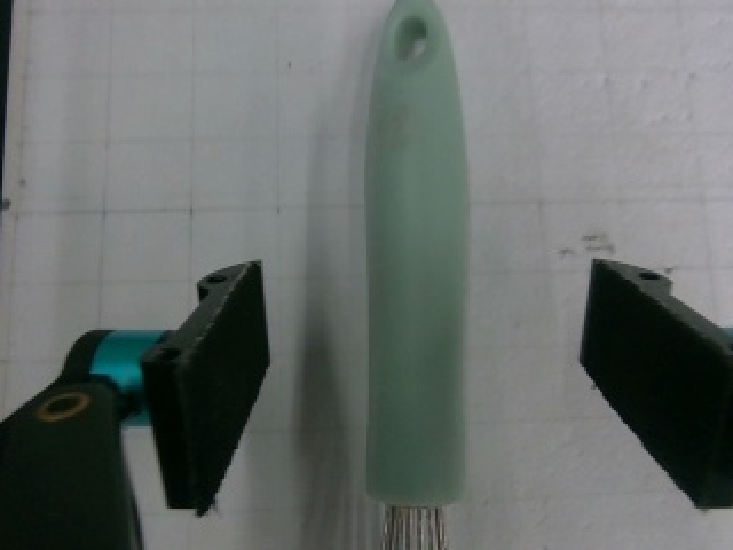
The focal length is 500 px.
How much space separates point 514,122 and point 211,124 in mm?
85

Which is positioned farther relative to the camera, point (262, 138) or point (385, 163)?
point (262, 138)

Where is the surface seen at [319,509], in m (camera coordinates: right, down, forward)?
(-0.012, 0.060, 0.128)

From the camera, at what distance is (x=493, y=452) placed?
13.0cm

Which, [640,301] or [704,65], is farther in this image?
[704,65]

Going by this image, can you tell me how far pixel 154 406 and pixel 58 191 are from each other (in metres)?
0.097

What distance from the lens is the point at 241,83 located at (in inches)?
5.52

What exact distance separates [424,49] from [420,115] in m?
0.019

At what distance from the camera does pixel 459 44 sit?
14.3 cm

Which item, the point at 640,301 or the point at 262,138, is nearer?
the point at 640,301

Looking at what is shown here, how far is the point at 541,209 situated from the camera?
138 millimetres

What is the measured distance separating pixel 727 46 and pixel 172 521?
202 millimetres

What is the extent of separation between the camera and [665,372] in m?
0.077

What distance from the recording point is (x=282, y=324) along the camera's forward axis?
0.435ft

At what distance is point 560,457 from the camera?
13.0 centimetres

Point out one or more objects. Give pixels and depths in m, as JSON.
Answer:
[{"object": "handle", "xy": [415, 264], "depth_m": 0.111}]

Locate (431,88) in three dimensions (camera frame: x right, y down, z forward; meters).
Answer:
(0.016, -0.045, 0.118)

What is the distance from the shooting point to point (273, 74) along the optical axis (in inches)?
5.54
